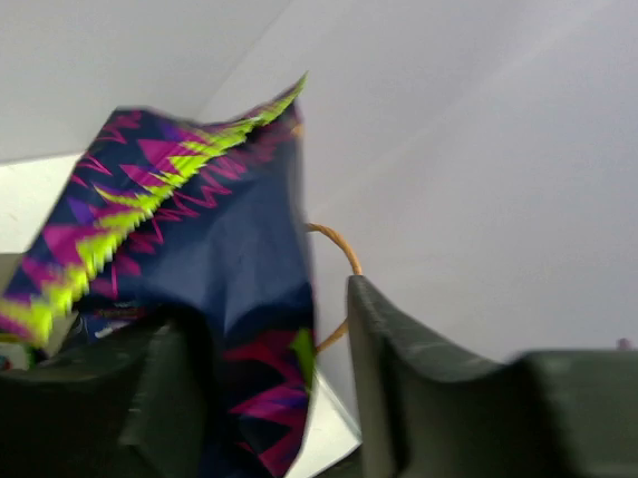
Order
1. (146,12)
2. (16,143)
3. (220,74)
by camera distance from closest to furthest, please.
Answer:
(146,12) < (16,143) < (220,74)

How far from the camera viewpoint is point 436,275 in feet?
1.947

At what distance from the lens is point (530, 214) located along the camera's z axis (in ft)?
1.709

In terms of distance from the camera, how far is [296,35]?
22.98 inches

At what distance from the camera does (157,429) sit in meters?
0.087

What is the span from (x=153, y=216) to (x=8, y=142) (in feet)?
1.584

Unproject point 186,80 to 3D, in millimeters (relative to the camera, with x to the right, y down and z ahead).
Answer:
(-180, -216, 584)

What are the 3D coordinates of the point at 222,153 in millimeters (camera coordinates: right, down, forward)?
(-26, -23, 117)

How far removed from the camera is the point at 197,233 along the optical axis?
0.351ft

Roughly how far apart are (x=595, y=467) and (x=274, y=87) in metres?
0.637

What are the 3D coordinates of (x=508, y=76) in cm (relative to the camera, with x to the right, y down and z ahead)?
(20.9, -18.1, 49.0)

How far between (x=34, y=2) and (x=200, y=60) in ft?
0.774

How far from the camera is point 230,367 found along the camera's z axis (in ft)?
0.380

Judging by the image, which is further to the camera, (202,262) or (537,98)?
(537,98)

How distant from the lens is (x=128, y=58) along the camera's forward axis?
47.3 cm

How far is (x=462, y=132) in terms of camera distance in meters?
0.528

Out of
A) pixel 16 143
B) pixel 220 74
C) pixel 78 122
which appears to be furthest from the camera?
pixel 220 74

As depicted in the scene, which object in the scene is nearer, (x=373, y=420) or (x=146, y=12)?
(x=373, y=420)

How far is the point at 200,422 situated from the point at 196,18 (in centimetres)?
48.3

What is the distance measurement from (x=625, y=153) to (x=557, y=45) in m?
0.132

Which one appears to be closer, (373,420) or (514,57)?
(373,420)

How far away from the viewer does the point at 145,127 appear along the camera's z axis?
11.0cm
